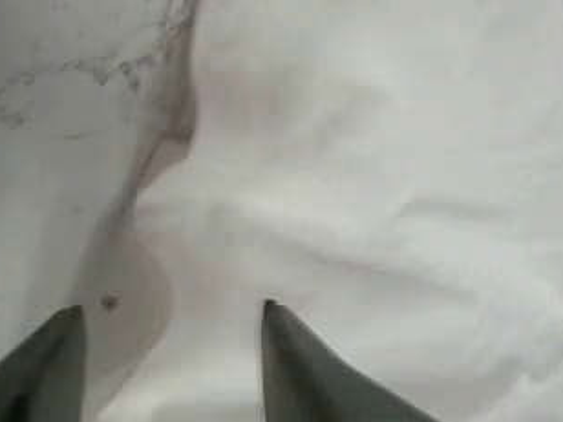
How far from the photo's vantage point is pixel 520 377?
0.334 m

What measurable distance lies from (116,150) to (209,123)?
0.029 meters

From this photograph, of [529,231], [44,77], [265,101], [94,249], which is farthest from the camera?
[529,231]

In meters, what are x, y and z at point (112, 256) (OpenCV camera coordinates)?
(-0.046, 0.012, 0.190)

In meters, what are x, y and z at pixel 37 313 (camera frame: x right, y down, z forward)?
(-0.064, 0.027, 0.180)

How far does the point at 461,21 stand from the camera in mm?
240

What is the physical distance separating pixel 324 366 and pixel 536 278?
0.229m

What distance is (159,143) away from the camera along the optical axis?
18.8cm

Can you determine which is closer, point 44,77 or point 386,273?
point 44,77

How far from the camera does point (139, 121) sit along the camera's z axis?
182 mm

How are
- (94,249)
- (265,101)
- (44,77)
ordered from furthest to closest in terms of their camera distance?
1. (265,101)
2. (94,249)
3. (44,77)

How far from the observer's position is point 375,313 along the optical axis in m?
0.265

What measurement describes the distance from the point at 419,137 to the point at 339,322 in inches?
2.72

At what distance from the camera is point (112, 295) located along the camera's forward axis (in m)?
0.194

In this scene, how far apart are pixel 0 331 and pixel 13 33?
0.075 meters

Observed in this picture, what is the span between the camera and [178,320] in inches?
8.40

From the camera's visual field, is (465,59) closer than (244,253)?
No

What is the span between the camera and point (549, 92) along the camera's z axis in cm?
27.5

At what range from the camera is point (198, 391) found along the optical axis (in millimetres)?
230

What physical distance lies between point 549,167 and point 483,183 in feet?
0.117

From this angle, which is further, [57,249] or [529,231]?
[529,231]

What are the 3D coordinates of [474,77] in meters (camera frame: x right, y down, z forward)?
(0.063, -0.045, 0.253)

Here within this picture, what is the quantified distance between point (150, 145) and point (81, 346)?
6.7 cm
